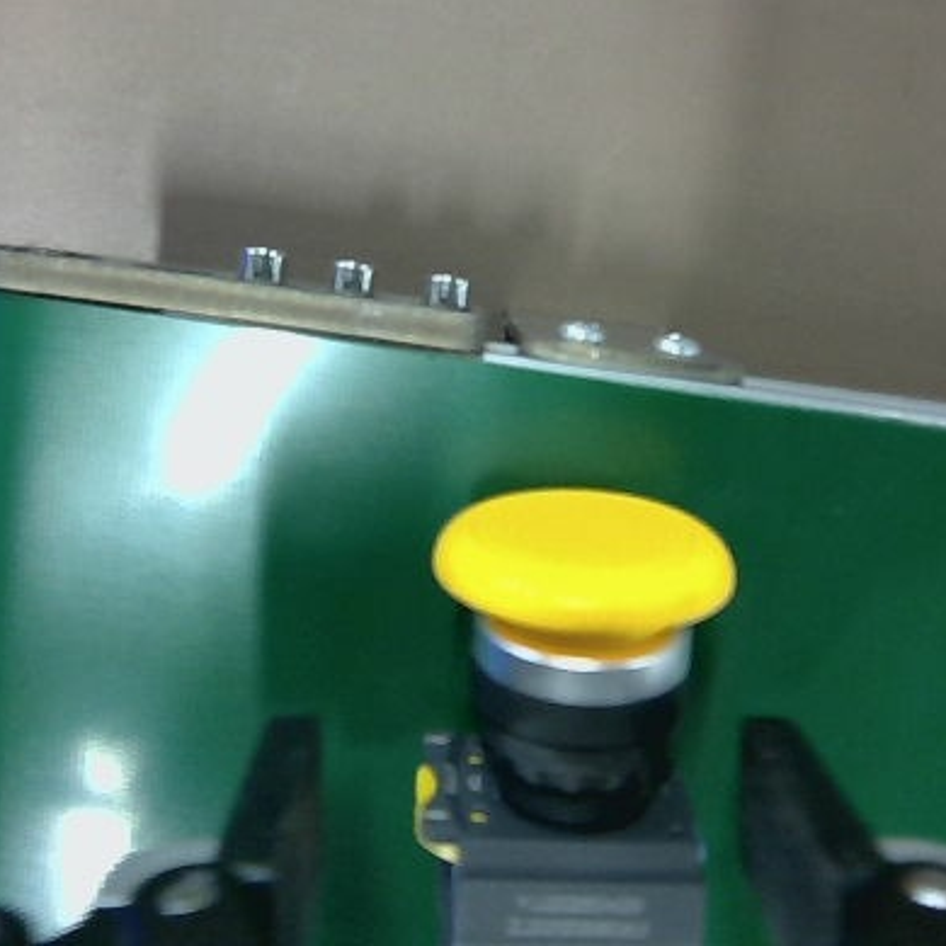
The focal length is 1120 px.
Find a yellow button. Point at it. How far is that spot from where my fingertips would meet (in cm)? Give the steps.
Where the fingertips would meet: at (544, 770), depth: about 16.0 cm
Yellow button: at (578, 571), depth: about 16.4 cm
Forward = object depth - fingertip depth = 16.4 - 16.0 = 0.4 cm
Right of the fingertips: about 0.5 cm
Down from the fingertips: about -2.8 cm
Straight-line distance = sqrt(forward^2 + right^2 + down^2) = sqrt(0.4^2 + 0.5^2 + (-2.8)^2) = 2.9 cm
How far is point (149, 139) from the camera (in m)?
0.24
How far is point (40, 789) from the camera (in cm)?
18.7
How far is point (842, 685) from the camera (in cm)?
18.4
